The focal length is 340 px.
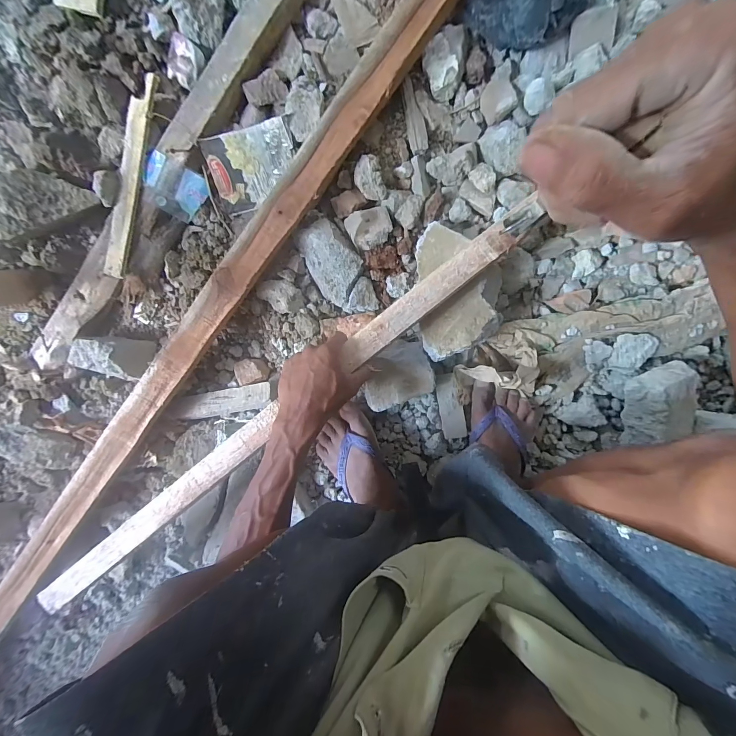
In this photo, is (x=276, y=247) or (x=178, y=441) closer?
(x=276, y=247)

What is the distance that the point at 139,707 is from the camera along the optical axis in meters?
0.156

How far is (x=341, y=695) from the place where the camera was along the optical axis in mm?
200

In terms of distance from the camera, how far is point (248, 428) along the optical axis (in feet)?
1.547

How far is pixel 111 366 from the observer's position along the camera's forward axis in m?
0.578

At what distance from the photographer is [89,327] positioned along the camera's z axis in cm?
58.8

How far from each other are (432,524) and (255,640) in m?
0.237

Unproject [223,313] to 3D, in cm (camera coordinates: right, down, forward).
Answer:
(-22.5, -8.4, 52.8)

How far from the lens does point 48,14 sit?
48.0cm

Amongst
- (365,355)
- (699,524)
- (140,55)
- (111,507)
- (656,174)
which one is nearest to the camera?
(656,174)

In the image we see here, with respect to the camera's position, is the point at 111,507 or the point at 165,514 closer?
the point at 165,514

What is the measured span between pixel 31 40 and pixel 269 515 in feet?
2.407

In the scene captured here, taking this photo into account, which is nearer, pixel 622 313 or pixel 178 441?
pixel 622 313

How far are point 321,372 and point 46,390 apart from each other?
56.5 cm

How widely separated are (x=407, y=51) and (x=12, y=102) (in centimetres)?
59.4

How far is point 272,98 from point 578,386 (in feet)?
2.218

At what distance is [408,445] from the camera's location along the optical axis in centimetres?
63.8

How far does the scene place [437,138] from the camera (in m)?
0.543

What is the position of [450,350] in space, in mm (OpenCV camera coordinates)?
(122, -26, 501)

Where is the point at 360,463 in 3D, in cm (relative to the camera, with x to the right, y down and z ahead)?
(-1.2, 15.5, 55.1)

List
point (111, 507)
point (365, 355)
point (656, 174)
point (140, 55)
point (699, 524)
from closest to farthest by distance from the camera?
point (656, 174), point (699, 524), point (365, 355), point (140, 55), point (111, 507)

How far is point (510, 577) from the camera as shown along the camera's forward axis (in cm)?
25.7

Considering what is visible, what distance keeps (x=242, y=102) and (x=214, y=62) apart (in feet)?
0.182
